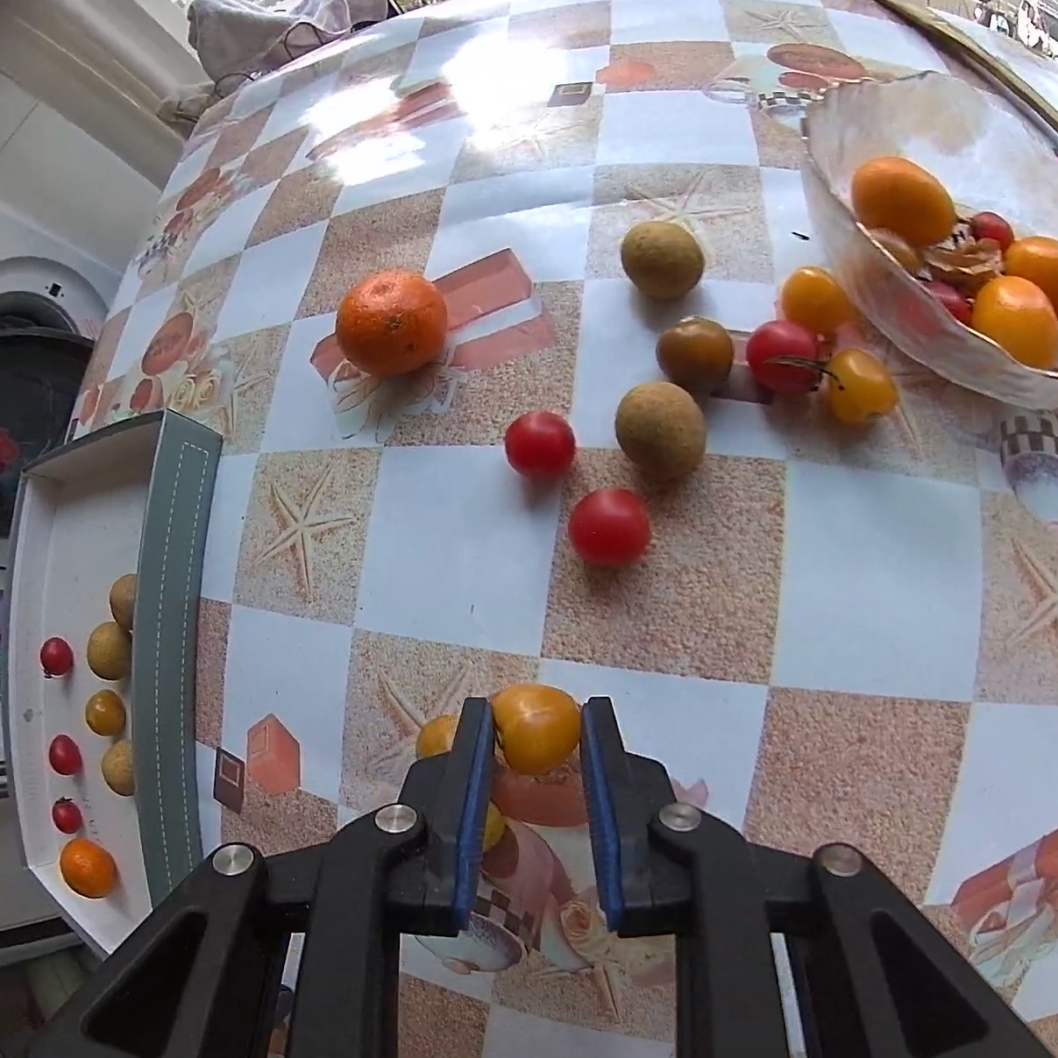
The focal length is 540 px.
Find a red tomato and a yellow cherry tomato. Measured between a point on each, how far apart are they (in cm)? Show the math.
Red tomato: at (607, 526), depth ≈ 13.7 cm
Yellow cherry tomato: at (539, 720), depth ≈ 11.7 cm
Difference in the image plane ≈ 4.8 cm
Depth difference = 13.7 − 11.7 = 2.0 cm
Distance = √(difference in the image plane² + depth difference²) = √(4.8² + 2.0²) = 5.2 cm
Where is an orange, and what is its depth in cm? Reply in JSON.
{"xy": [394, 320], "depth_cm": 15.2}
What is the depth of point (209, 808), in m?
0.193
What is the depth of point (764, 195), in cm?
14.8
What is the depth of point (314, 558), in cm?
18.5
